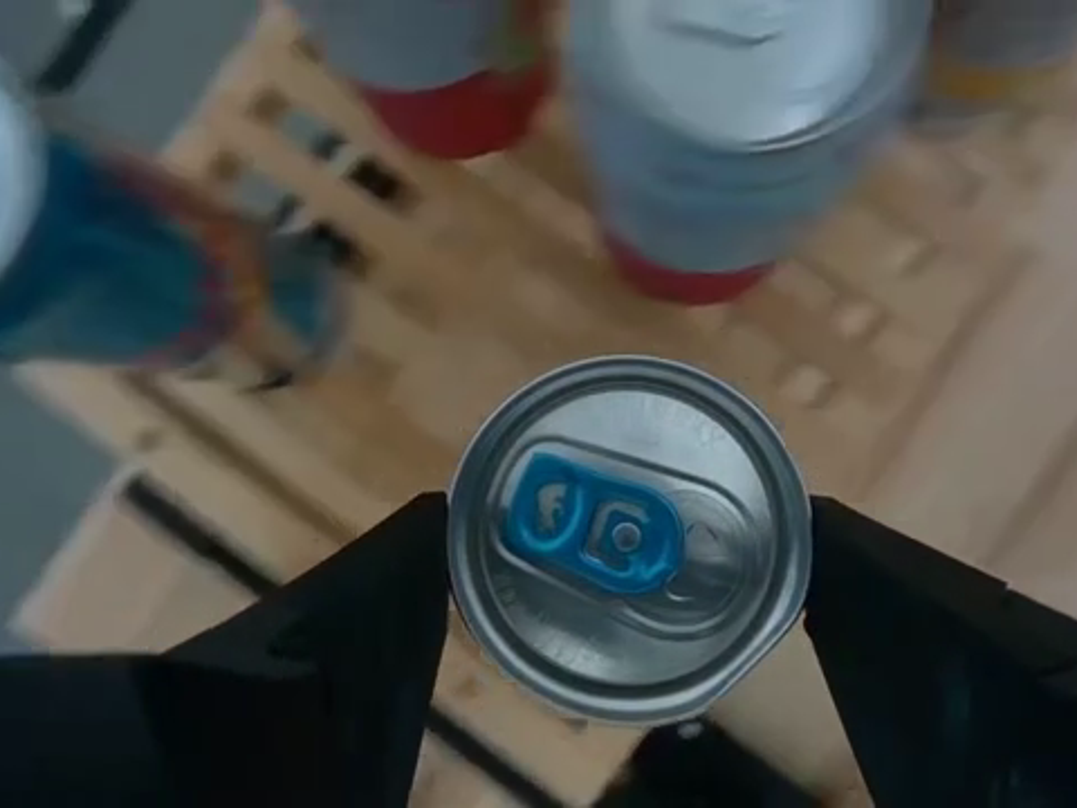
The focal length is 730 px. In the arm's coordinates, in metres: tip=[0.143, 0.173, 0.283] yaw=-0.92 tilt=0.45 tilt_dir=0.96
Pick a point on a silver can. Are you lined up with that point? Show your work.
Silver can: at (631, 503)
Spot straight below the gripper: (641, 537)
Offset right in the image ≈ -0.001 m
Offset up in the image ≈ 0.005 m
Image right, in the arm's axes = (cos(yaw), sin(yaw)) = (cos(-0.92), sin(-0.92)) = (0.606, -0.796)
Image up, in the arm's axes = (-sin(yaw), cos(yaw)) = (0.796, 0.606)
Move = offset right × image right + offset up × image up = -0.001 × (0.606, -0.796) + 0.005 × (0.796, 0.606) = (0.003, 0.004) m
Target = tip + move = (0.143, 0.173) + (0.003, 0.004) = (0.146, 0.177) m
Length of the move = √(0.003² + 0.004²) = 0.005 m
Lined up (within 0.02 m)? 0.005 < 0.02, so yes
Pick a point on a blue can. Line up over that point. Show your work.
Blue can: at (43, 250)
Spot straight below the gripper: (641, 537)
Offset right in the image ≈ -0.101 m
Offset up in the image ≈ 0.048 m
Image right, in the arm's axes = (cos(yaw), sin(yaw)) = (cos(-0.92), sin(-0.92)) = (0.606, -0.796)
Image up, in the arm's axes = (-sin(yaw), cos(yaw)) = (0.796, 0.606)
Move = offset right × image right + offset up × image up = -0.101 × (0.606, -0.796) + 0.048 × (0.796, 0.606) = (-0.023, 0.109) m
Target = tip + move = (0.143, 0.173) + (-0.023, 0.109) = (0.120, 0.282) m
Length of the move = √((-0.023)² + 0.109²) = 0.111 m
Lined up to begin with (within 0.02 m)? 0.111 ≥ 0.02, so no
